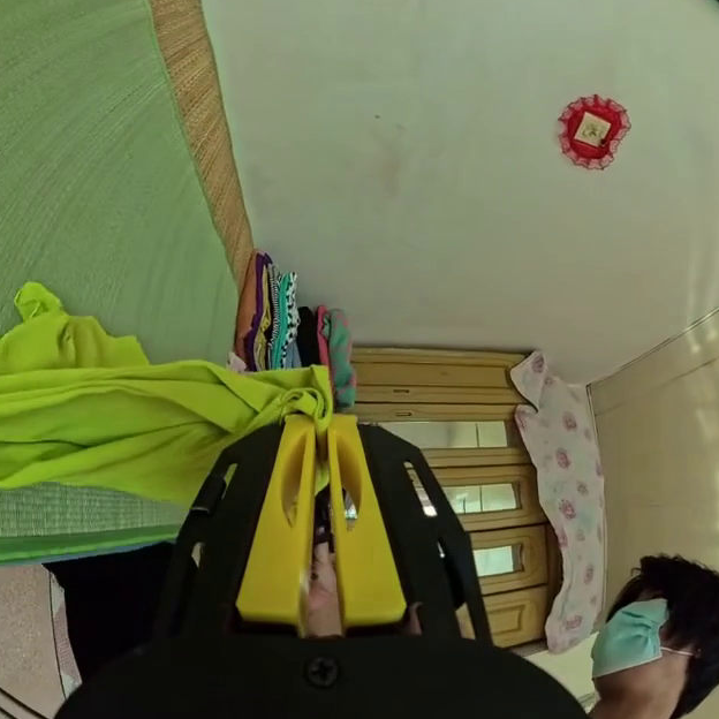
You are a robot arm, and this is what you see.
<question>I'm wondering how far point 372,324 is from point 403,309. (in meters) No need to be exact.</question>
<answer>Roughly 0.2 m.</answer>
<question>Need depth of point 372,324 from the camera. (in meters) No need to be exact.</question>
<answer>The depth is 2.0 m.</answer>
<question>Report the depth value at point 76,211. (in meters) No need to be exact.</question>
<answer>Around 0.3 m.</answer>
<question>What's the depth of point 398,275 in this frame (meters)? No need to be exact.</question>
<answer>Maybe 1.6 m.</answer>
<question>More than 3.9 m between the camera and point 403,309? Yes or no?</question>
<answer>No.</answer>
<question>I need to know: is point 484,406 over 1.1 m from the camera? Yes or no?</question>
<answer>Yes.</answer>
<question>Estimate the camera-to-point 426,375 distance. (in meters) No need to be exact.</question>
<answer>Estimated at 2.1 m.</answer>
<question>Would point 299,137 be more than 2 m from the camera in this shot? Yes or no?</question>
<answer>No.</answer>
